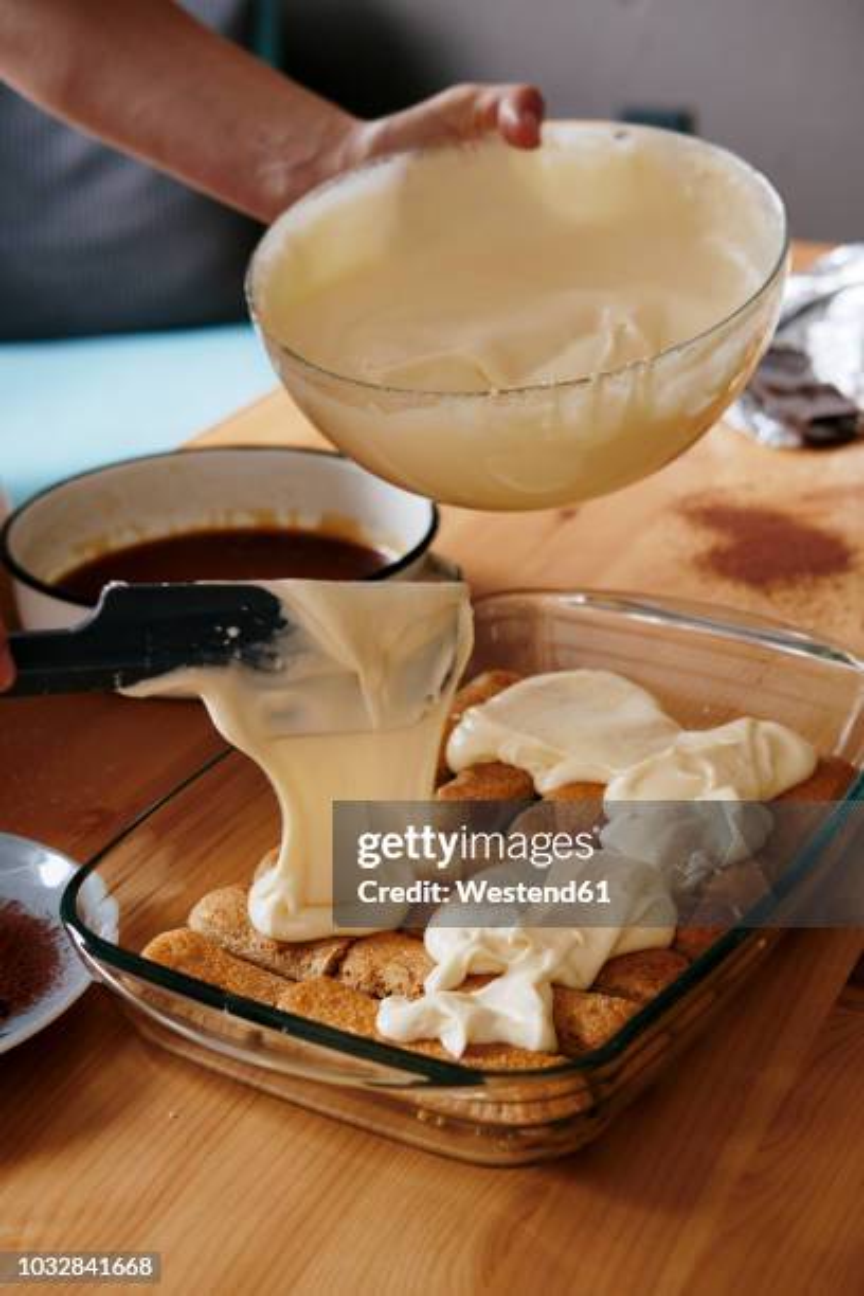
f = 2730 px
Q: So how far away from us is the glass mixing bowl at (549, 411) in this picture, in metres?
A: 1.139
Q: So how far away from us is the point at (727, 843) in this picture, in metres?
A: 1.137
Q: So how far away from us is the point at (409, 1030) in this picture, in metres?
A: 1.054
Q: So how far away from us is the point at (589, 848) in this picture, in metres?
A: 1.155
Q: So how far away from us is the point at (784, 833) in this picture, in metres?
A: 1.152
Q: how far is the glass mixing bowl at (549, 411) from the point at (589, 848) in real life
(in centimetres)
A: 18.5
